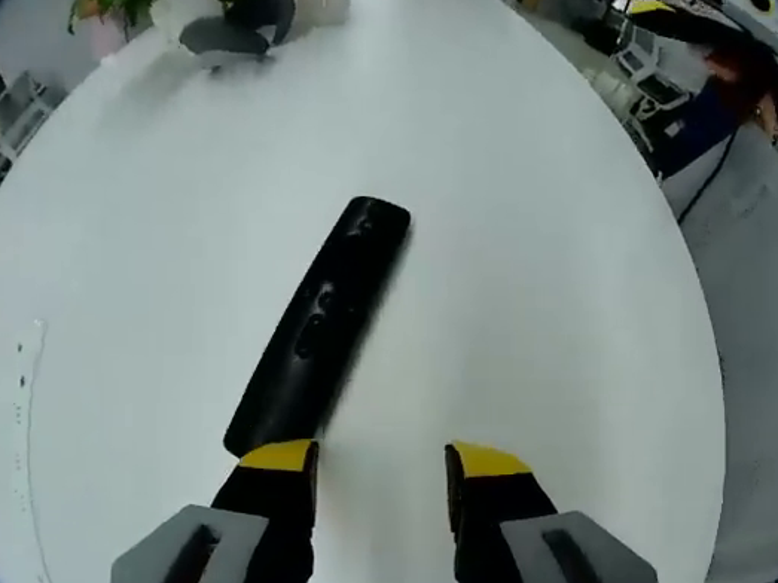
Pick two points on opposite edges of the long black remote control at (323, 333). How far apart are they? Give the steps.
Real size ~ 3.9 cm
Endpoints: (283, 315), (355, 348)
Apparent size = sqrt((355 - 283)**2 + (348 - 315)**2) = 79 px
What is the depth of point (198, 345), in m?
0.15
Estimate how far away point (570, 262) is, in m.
0.19
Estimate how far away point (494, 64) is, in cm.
30.8
